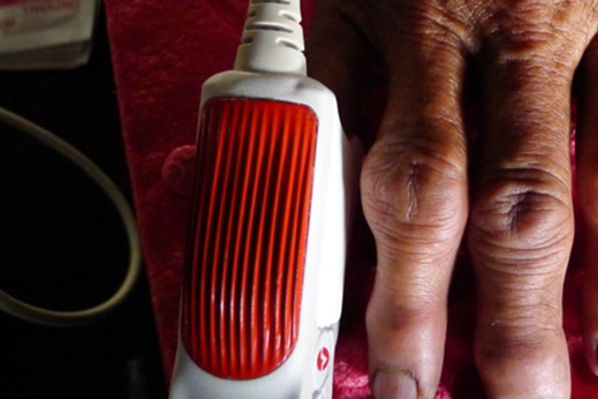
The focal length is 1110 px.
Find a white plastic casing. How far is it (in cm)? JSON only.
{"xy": [297, 385], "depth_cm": 18.0}
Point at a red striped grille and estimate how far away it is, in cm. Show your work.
Location: (248, 235)
Edges: (234, 376), (262, 99)
Span in pixels = sqrt((262 - 234)**2 + (376 - 99)**2) = 278 px
Actual span ~ 4.4 cm
Depth = focal length * actual span / span in pixels = 1110 * 4.4 / 278 = 17.6 cm
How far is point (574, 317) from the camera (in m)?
0.22
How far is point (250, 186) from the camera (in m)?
0.17
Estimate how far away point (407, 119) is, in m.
0.20
